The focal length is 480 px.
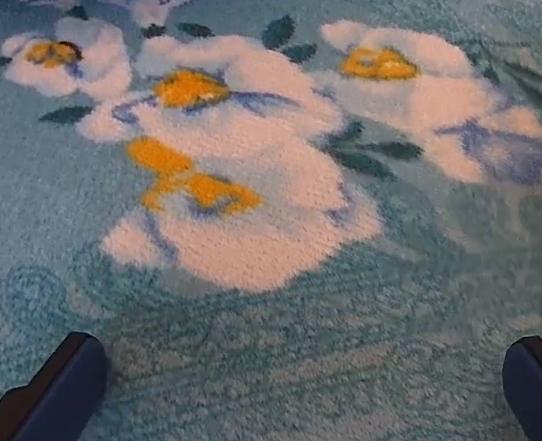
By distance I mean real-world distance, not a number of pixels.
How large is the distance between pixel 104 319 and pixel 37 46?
0.409ft

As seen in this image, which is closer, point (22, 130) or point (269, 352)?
point (269, 352)

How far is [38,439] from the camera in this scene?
2.96 inches

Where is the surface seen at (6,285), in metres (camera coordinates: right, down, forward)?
(-0.073, 0.019, 0.117)

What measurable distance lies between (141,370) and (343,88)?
11.5 centimetres

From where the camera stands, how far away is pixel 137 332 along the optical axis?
4.48 inches

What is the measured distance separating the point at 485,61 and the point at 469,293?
0.363 feet

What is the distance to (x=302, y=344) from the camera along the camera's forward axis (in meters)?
0.114

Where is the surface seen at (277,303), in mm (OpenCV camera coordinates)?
(1, 21, 120)

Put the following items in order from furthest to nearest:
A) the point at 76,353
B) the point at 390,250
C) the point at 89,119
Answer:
the point at 89,119 → the point at 390,250 → the point at 76,353

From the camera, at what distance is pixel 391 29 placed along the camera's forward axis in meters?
0.187

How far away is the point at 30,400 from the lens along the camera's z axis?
0.258 ft

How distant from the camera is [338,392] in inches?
4.24

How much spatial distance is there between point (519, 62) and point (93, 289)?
19.2 centimetres

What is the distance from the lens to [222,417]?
10.3 centimetres

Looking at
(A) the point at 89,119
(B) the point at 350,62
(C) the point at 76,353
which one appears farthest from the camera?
(B) the point at 350,62

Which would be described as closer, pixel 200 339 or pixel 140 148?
pixel 200 339

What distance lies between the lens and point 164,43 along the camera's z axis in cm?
17.4

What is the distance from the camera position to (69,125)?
0.149m

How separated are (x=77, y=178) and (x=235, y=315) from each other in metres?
0.065

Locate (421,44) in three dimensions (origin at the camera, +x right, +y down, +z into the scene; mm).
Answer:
(62, -73, 182)

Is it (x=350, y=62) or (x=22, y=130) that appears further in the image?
(x=350, y=62)

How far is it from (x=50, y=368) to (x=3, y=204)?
6.6 centimetres
